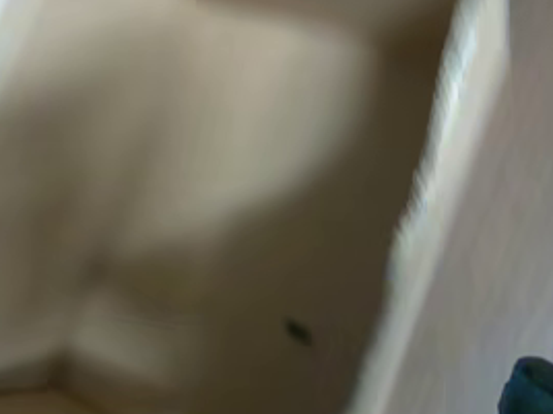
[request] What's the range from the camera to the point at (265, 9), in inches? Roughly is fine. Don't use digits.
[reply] Eleven inches.
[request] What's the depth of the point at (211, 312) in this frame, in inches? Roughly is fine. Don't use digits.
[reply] Eleven inches.
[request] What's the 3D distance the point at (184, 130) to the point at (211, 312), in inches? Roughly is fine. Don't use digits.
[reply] Three inches.
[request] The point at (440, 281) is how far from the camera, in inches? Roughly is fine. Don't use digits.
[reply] Ten inches.
